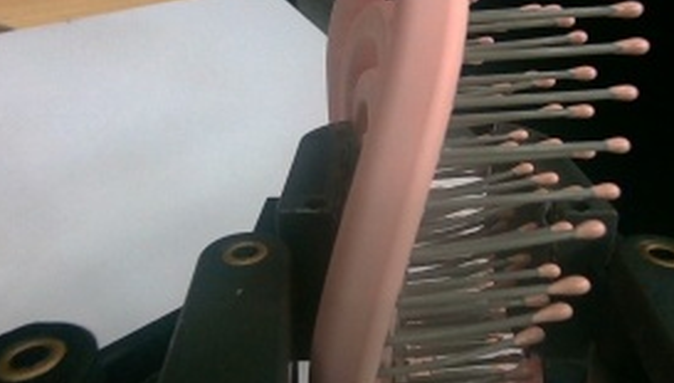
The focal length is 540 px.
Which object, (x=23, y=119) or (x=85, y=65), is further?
(x=85, y=65)

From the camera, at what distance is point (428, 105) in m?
0.061

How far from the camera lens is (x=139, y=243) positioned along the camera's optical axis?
1.033ft

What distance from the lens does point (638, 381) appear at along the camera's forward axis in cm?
6.7

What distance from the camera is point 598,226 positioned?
0.075 meters

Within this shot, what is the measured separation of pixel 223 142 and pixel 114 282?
12.6cm

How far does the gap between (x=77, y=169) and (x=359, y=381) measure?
308 millimetres

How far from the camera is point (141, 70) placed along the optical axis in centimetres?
39.7

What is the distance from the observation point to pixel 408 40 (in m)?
0.062

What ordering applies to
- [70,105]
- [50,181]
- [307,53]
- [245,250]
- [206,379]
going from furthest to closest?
[307,53]
[70,105]
[50,181]
[245,250]
[206,379]

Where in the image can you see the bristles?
(539,87)

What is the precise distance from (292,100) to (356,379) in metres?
0.385

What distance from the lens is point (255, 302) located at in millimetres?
66

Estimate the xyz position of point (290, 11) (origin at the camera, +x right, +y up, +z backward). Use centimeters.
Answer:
(-4.5, 17.5, -51.2)

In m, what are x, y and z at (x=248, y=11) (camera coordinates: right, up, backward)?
(-0.081, 0.166, -0.488)

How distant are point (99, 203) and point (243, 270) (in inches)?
11.01

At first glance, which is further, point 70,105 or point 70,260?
point 70,105

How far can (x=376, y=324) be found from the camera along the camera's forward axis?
0.065 m
